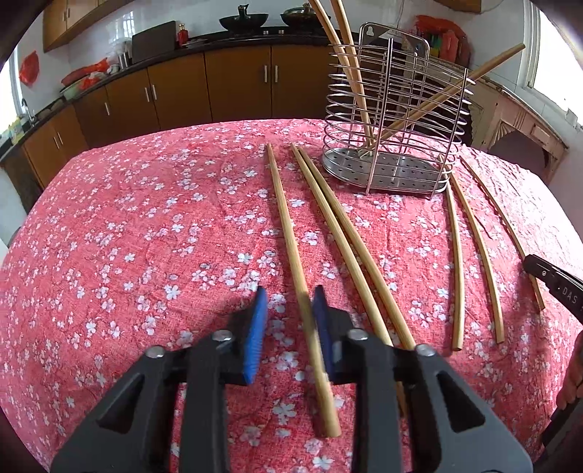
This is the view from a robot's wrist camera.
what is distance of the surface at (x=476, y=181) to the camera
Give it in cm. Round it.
It's 23 centimeters away.

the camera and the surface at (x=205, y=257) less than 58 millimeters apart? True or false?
false

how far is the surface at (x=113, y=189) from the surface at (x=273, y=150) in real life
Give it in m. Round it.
Roughly 0.20 meters in a straight line.

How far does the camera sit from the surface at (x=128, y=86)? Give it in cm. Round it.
Close to 89 centimeters.

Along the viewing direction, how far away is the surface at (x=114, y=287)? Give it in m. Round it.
Somewhere near 0.12 meters.

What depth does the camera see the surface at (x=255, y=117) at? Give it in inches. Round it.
48 inches from the camera.

